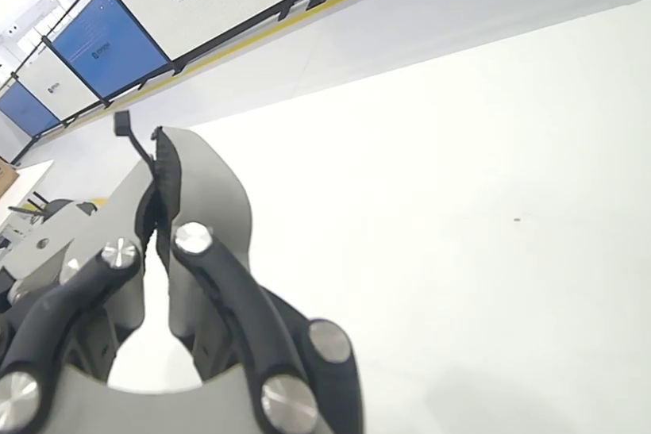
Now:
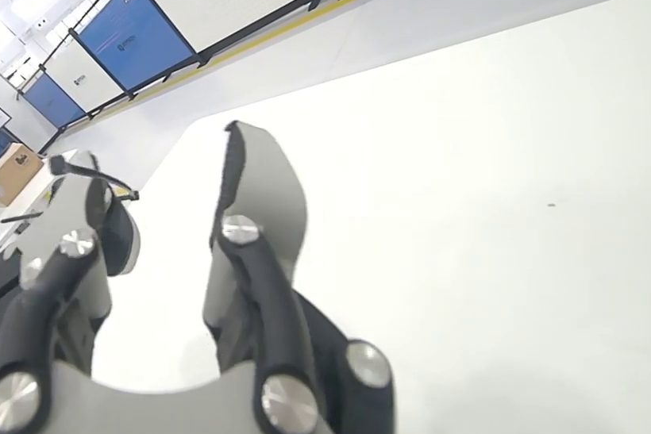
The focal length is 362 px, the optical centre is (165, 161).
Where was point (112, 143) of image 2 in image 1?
[88, 152]
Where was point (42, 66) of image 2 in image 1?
[14, 73]
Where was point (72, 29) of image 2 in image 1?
[45, 37]
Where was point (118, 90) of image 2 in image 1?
[93, 97]
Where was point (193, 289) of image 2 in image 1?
hidden
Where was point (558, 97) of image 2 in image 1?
[522, 114]
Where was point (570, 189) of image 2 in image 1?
[538, 203]
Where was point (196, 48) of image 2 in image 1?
[171, 56]
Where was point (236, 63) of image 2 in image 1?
[210, 71]
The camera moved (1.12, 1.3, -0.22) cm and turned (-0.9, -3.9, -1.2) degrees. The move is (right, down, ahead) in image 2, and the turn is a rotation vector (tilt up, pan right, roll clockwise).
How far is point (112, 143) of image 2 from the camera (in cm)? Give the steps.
Same point in image 1: (88, 152)
Lens distortion: small
Without the rotation = (88, 152) rotated by (0.9, 3.9, 1.2) degrees = (114, 145)
Shift in x = 114 - 112 = 2 px, too small to triangulate
Estimated depth ≈ 349.9 cm
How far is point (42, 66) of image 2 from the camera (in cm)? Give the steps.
Same point in image 1: (14, 73)
Lens distortion: small
Without the rotation = (14, 73) rotated by (0.9, 3.9, 1.2) degrees = (44, 66)
Shift in x = 44 - 42 = 2 px, too small to triangulate
Estimated depth ≈ 468.1 cm
